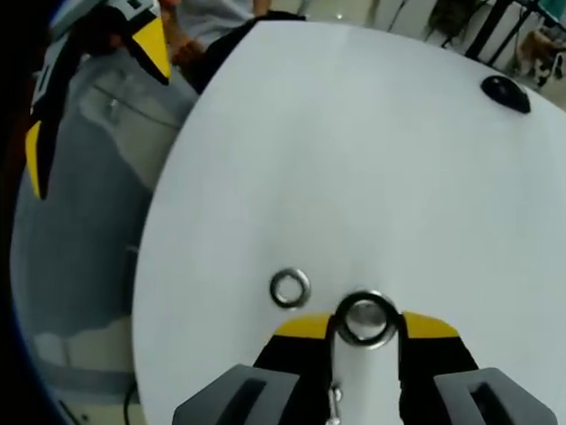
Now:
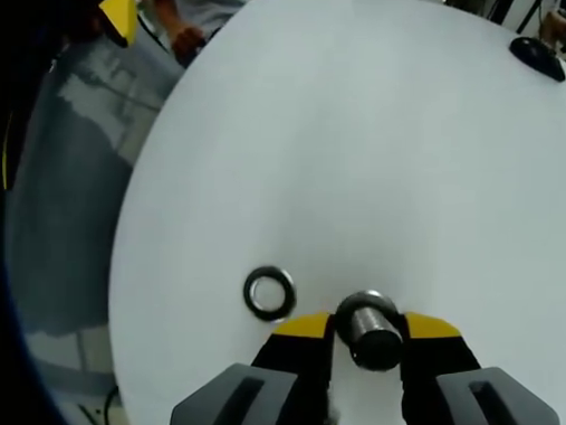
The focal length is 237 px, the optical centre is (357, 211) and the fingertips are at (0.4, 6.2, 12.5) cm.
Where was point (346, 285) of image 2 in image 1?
[348, 286]
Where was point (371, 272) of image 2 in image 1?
[366, 275]
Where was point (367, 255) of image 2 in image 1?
[363, 263]
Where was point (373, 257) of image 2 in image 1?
[367, 265]
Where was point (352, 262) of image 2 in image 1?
[351, 267]
